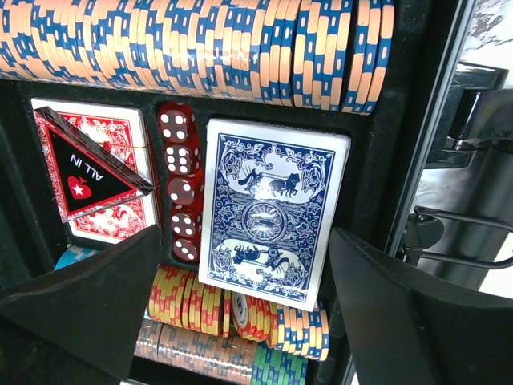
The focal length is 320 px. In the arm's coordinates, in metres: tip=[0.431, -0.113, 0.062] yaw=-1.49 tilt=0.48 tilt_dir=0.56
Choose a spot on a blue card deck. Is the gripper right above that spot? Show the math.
Blue card deck: pixel (273, 178)
Going straight down, the gripper lands at: (250, 225)
Gap right in the picture ≈ 0.011 m
Gap up in the picture ≈ 0.025 m
Picture right, in the arm's axes = (cos(yaw), sin(yaw)) = (cos(-1.49), sin(-1.49)) = (0.081, -0.997)
Picture up, in the arm's axes = (-sin(yaw), cos(yaw)) = (0.997, 0.081)
Move = gap right × picture right + gap up × picture up = 0.011 × (0.081, -0.997) + 0.025 × (0.997, 0.081) = (0.026, -0.009) m
Target = tip + move = (0.431, -0.113) + (0.026, -0.009) = (0.457, -0.122) m
Distance to move = √(0.026² + (-0.009)²) = 0.028 m
Lined up (within 0.02 m)? 0.028 ≥ 0.02, so no
